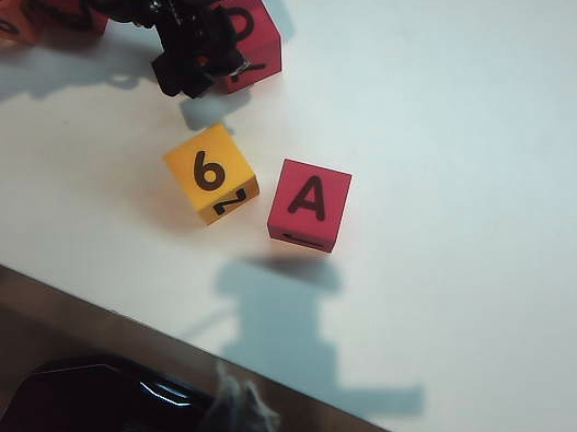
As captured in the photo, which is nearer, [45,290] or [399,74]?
[399,74]

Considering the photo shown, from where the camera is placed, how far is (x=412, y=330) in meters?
0.381

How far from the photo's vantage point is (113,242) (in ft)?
1.306

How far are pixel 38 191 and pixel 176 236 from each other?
0.396ft

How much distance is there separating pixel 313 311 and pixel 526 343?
0.527ft

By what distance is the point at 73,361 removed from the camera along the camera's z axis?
1.066 m

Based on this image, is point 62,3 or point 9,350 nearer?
point 62,3

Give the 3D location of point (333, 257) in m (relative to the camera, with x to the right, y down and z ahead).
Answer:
(0.036, 0.033, 0.394)

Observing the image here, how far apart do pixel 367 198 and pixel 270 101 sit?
11.8 cm

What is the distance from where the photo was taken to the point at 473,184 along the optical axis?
40.7 centimetres

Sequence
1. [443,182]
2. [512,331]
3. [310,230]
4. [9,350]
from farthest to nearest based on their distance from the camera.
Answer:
1. [9,350]
2. [443,182]
3. [512,331]
4. [310,230]

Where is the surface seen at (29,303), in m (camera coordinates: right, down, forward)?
(-0.585, 0.197, 1.131)

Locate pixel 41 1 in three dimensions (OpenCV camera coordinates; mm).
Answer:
(-202, -175, 404)

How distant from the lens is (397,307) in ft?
1.263

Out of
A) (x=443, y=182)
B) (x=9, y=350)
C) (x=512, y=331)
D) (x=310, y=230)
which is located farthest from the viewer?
(x=9, y=350)

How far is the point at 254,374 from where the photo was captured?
37.9 centimetres

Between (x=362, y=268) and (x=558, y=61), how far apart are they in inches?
9.90

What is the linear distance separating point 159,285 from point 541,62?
37.3 centimetres

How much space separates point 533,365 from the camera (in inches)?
14.76

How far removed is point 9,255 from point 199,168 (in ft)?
0.572

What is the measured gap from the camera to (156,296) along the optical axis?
38.8 centimetres

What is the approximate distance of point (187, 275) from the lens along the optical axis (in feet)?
1.285

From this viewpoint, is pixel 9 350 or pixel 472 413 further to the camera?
pixel 9 350
